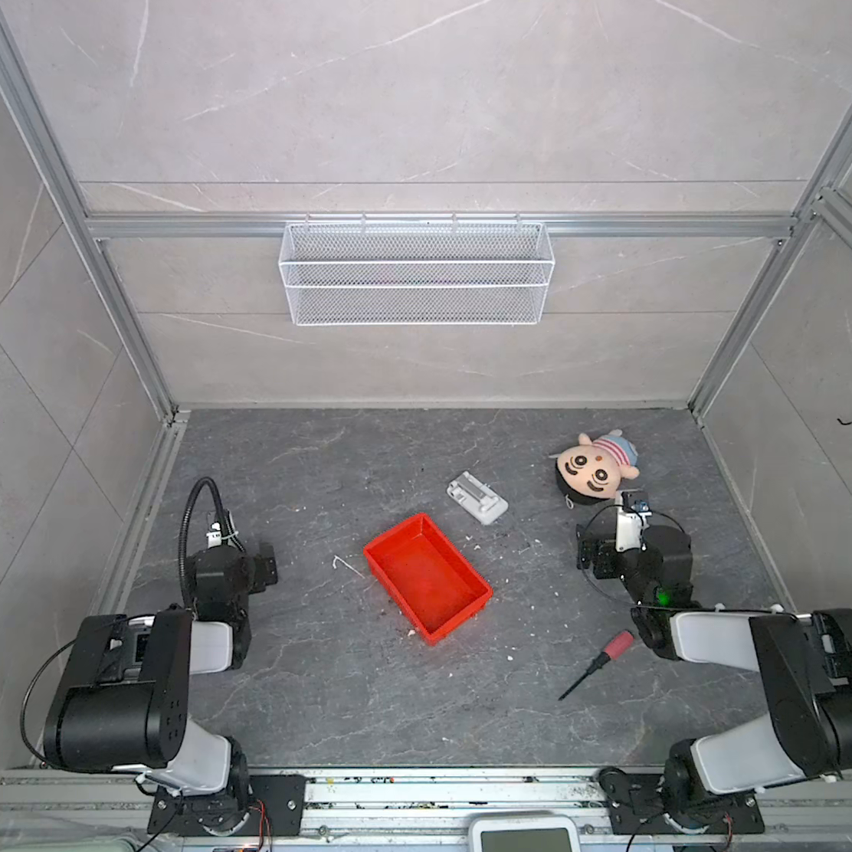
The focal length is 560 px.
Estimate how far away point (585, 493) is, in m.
1.023
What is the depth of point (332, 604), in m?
0.943
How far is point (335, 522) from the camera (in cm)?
104.4
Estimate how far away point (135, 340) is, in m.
1.100
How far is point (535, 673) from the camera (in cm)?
86.8
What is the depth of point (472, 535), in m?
1.023
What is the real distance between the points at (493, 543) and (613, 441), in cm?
31.6
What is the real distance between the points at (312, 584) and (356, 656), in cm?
15.1
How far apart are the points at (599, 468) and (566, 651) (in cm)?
32.9
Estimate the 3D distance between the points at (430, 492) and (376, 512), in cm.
11.2
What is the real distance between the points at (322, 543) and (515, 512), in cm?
36.7
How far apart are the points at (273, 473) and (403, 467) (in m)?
0.261
